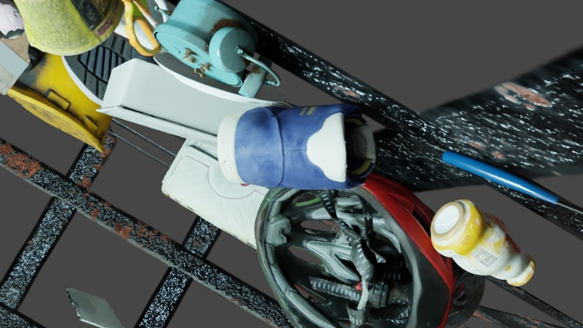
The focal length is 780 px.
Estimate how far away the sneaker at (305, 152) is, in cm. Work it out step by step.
Edge pixels: (216, 149), (374, 146)
True span across the line of sight ≈ 15.2 cm
Span in pixels = √((374 − 216)² + (149 − 146)²) = 158 px
Distance from the camera = focal length × true span / span in pixels = 780 × 15.2 / 158 = 75.0 cm
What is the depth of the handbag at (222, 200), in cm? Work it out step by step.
Edge pixels: (162, 181), (255, 240)
True span across the line of sight ≈ 17.6 cm
Span in pixels = √((255 − 162)² + (240 − 181)²) = 110 px
Distance from the camera = focal length × true span / span in pixels = 780 × 17.6 / 110 = 124.8 cm
